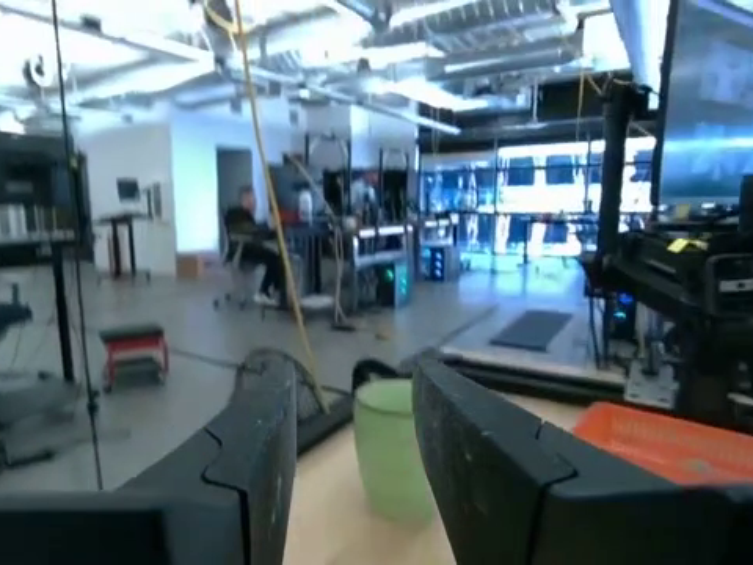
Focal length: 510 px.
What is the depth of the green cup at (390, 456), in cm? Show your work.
Real size ≈ 12.4 cm
Edges: (377, 380), (403, 522)
Apparent size = √((403 - 377)² + (522 - 380)²) = 144 px
Depth = focal length · real size / apparent size = 510 · 12.4 / 144 = 43.9 cm
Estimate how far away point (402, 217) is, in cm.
577.6
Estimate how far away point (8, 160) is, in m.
2.43
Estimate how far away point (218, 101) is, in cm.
602.7
